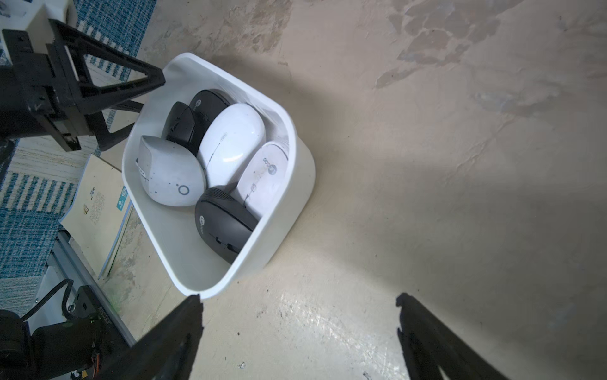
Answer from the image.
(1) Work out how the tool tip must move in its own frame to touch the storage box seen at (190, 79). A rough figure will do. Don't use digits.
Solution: One hundred thirty-nine millimetres to the left; eighty-one millimetres up; two hundred thirty-one millimetres forward.
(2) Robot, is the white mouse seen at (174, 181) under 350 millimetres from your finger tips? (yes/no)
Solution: Yes.
